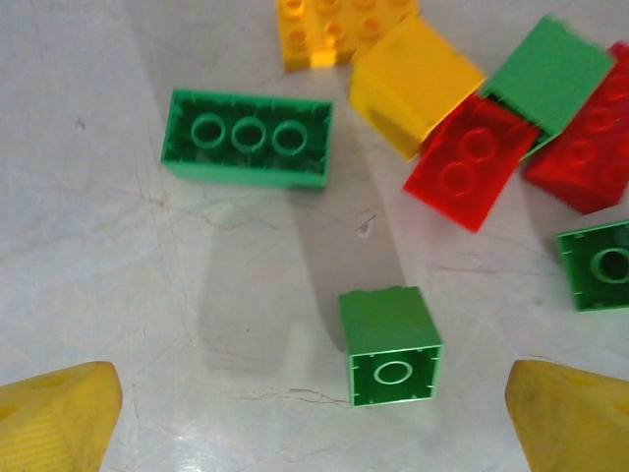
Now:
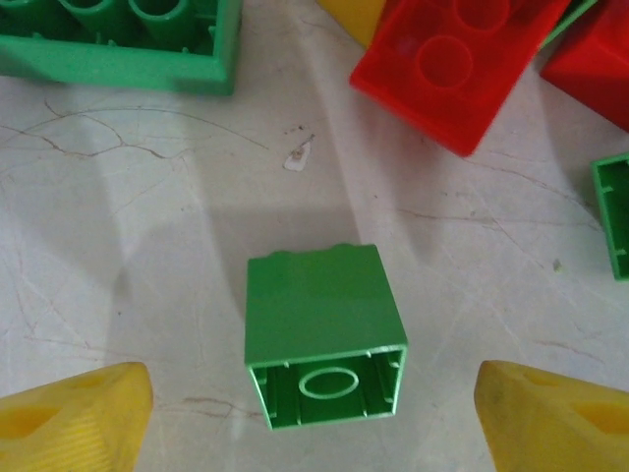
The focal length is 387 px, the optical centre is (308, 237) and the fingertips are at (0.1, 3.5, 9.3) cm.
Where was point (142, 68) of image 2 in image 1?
[274, 179]
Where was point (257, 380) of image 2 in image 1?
[352, 366]
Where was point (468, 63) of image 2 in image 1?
[472, 178]
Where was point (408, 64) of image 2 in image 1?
[436, 179]
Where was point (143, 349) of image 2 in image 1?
[264, 355]
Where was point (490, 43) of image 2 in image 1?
[486, 166]
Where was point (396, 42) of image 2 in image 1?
[429, 167]
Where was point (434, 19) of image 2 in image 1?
[451, 153]
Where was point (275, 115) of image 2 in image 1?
[350, 203]
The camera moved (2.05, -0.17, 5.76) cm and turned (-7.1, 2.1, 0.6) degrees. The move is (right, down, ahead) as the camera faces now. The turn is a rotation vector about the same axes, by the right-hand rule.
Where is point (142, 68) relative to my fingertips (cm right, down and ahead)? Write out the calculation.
In image 1: (274, 179)
Lens distortion: small
With the camera's turn undone = (274, 179) rotated by (7.1, -2.1, -0.6) degrees = (258, 129)
Shift in x = 258 - 142 = 116 px
Pixels from centre = 258 - 308 = -50 px
Depth = (focal length · move right - pixels from centre · move ahead) / shift = (387 · 2.05 - (-50) · 5.76) / 116 = (793.35 - (-288)) / 116 = 1081.35 / 116 = 9.3 cm
Right of the camera = (x - centre x) · depth / focal length = (142 - 308) · 9.3 / 387 = -4.0 cm
Down from the camera = (y - centre y) · depth / focal length = (68 - 237) · 9.3 / 387 = -4.1 cm
Offset = (right, down, depth) - fingertips = (-4.0, -4.1, 9.3) - (0.1, 3.5, 9.3) = (-4.1, -7.6, 0.0) cm
If I closed now, would that point be between the fingertips? no
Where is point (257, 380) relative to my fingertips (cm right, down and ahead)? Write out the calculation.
In image 1: (352, 366)
Lens distortion: small
With the camera's turn undone = (352, 366) rotated by (7.1, -2.1, -0.6) degrees = (338, 314)
Shift in x = 338 - 257 = 81 px
Pixels from centre = 338 - 308 = 30 px
Depth = (focal length · move right - pixels from centre · move ahead) / shift = (387 · 2.05 - 30 · 5.76) / 81 = (793.35 - 172.8) / 81 = 620.55 / 81 = 7.7 cm
Right of the camera = (x - centre x) · depth / focal length = (257 - 308) · 7.7 / 387 = -1.0 cm
Down from the camera = (y - centre y) · depth / focal length = (380 - 237) · 7.7 / 387 = 2.8 cm
Offset = (right, down, depth) - fingertips = (-1.0, 2.8, 7.7) - (0.1, 3.5, 9.3) = (-1.1, -0.7, -1.6) cm
If I closed now, would that point be between the fingertips? maybe
